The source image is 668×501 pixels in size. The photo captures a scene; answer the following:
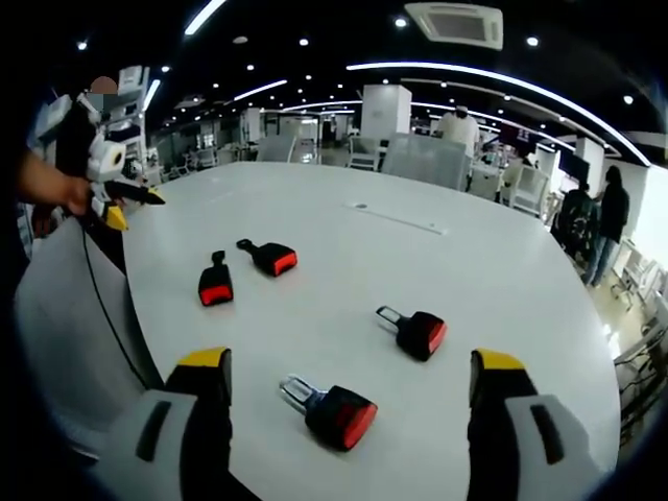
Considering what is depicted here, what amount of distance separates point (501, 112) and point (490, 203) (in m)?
6.069

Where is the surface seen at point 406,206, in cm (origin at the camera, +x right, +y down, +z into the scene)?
(20.3, -15.8, 66.4)

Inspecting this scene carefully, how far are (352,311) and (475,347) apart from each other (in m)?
0.169

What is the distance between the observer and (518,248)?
475mm

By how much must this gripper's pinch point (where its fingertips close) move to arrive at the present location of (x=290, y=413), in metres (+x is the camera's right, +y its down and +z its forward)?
(-0.051, 0.081, 0.033)

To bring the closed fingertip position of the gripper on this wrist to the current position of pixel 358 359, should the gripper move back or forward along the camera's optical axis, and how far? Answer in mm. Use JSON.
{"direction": "forward", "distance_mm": 91}

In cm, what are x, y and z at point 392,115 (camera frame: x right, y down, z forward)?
(111.6, -310.3, 405.3)

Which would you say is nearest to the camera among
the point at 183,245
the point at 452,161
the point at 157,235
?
the point at 183,245

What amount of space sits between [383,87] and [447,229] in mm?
5101

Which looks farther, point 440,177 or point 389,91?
point 389,91

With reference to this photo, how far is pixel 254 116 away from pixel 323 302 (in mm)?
6970

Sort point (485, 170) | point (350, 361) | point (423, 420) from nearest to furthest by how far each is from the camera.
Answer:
point (423, 420), point (350, 361), point (485, 170)

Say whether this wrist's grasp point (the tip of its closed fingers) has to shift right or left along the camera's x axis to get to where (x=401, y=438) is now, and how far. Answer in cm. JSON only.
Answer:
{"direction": "right", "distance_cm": 4.7}

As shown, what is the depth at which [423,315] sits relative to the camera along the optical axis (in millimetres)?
234

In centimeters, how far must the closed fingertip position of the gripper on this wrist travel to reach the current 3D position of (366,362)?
10.4

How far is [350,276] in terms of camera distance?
1.135 feet

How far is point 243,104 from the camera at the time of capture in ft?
17.137

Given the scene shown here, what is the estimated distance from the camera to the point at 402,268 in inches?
14.59

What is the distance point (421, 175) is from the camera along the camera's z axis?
3.442ft

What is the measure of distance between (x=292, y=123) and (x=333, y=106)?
1.350 metres

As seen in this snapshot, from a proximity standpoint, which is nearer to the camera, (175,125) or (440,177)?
(440,177)

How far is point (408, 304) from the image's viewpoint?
29.4cm

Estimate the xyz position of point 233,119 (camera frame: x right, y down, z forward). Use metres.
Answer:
(-3.361, -4.215, 5.227)

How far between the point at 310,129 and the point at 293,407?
7.017 m

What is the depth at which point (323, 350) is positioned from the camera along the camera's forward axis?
0.739 feet

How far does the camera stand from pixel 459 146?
931mm

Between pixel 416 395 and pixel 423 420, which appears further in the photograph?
pixel 416 395
